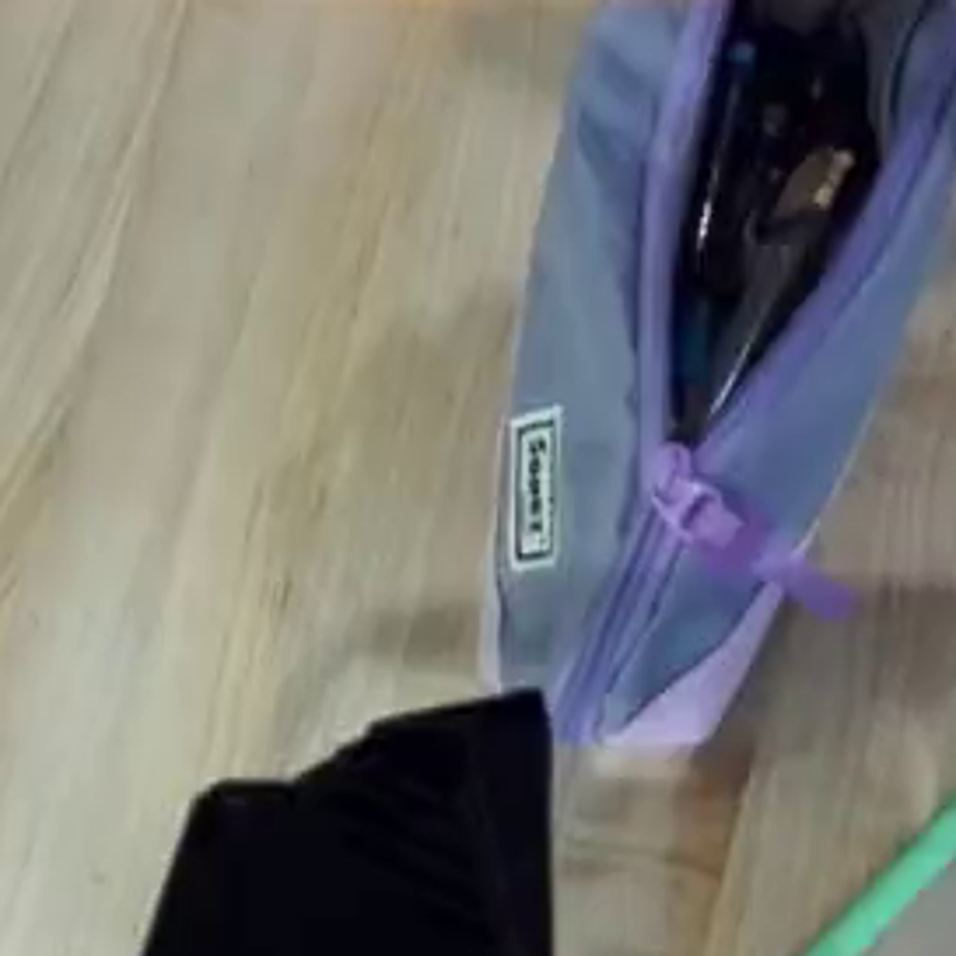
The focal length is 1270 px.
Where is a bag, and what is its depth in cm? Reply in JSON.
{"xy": [660, 520], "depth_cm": 27.5}
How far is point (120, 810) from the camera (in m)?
0.385
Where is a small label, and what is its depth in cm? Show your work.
Location: (534, 523)
Opposite edges: (533, 569), (537, 412)
Apparent span = √((537 − 533)² + (569 − 412)²) = 157 px
True span ≈ 3.7 cm
Distance = focal length × true span / apparent span = 1270 × 3.7 / 157 = 29.9 cm
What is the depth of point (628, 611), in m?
0.289
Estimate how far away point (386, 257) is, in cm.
38.6
